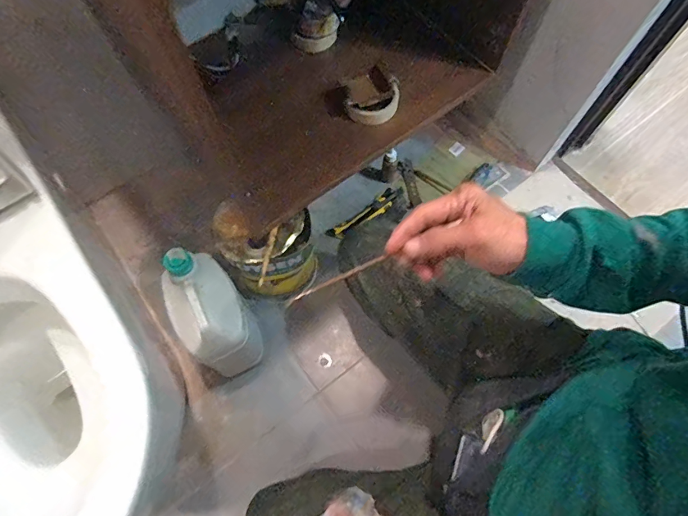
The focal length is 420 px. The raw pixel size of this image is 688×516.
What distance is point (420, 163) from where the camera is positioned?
3.131 ft

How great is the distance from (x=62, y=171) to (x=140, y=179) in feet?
0.44

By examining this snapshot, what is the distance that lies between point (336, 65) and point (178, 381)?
0.66 meters

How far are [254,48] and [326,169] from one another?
0.27 meters

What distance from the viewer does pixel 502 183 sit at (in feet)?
3.11

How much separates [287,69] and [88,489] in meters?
0.74

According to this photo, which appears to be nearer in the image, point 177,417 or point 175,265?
point 175,265

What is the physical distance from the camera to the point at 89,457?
534 millimetres

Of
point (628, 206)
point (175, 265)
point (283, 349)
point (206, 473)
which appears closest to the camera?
point (175, 265)

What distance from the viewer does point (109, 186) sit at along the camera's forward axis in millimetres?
818

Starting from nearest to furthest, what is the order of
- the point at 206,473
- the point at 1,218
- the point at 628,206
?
the point at 1,218
the point at 206,473
the point at 628,206

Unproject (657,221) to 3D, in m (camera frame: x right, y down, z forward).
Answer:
(0.249, -0.029, 0.340)

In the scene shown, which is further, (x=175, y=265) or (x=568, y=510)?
(x=175, y=265)

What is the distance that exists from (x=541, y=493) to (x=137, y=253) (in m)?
0.81

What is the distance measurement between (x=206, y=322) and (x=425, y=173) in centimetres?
59.7

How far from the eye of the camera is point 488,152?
3.143 ft

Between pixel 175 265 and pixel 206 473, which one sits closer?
pixel 175 265

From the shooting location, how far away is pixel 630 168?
95.1 centimetres

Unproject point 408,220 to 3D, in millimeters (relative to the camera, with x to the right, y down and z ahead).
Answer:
(55, -33, 366)

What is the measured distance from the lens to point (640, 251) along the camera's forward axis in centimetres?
33.3

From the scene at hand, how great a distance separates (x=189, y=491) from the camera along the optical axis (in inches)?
27.50

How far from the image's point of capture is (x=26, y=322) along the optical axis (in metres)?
0.58

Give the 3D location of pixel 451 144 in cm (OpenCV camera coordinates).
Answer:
(24.4, -25.9, 95.9)
